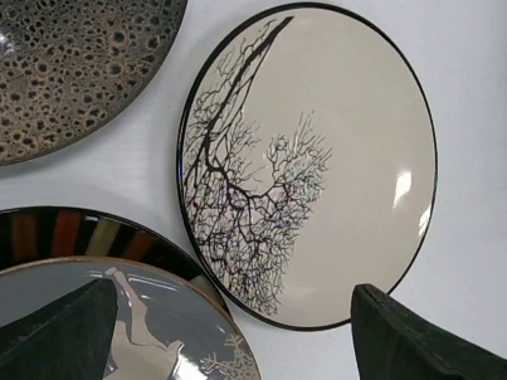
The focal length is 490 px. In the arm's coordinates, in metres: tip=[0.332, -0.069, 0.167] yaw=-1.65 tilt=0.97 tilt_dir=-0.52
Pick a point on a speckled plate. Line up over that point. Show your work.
Speckled plate: pixel (4, 39)
Where the gripper would land: (115, 259)
Error right in the picture ≈ -0.049 m
Error up in the picture ≈ 0.106 m
Picture right, in the arm's axes = (cos(yaw), sin(yaw)) = (cos(-1.65), sin(-1.65)) = (-0.079, -0.997)
Picture up, in the arm's axes = (-sin(yaw), cos(yaw)) = (0.997, -0.079)
Move = error right · picture right + error up · picture up = -0.049 · (-0.079, -0.997) + 0.106 · (0.997, -0.079) = (0.110, 0.040) m
Goal = tip + move = (0.332, -0.069) + (0.110, 0.040) = (0.442, -0.029) m
Length of the move = √(0.110² + 0.040²) = 0.117 m
Lined up already (within 0.02 m)? 0.117 ≥ 0.02, so no
